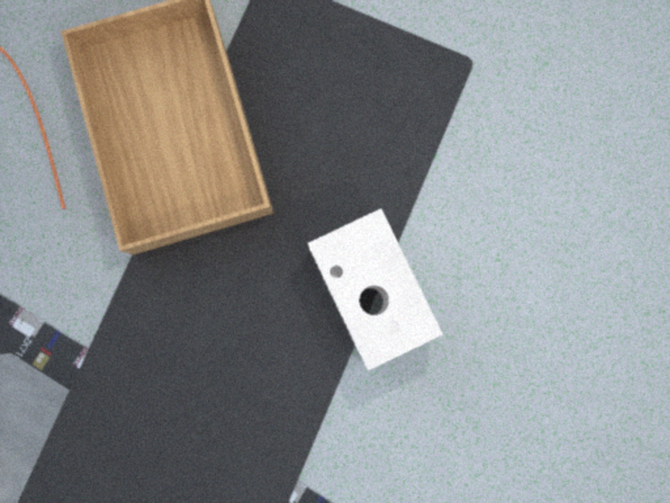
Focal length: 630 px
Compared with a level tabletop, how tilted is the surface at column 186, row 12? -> 89 deg
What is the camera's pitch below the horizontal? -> 85 deg
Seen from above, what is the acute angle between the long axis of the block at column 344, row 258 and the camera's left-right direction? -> 64 deg
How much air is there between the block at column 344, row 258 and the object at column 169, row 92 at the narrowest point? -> 59 millimetres
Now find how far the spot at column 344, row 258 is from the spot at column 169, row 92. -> 287 millimetres
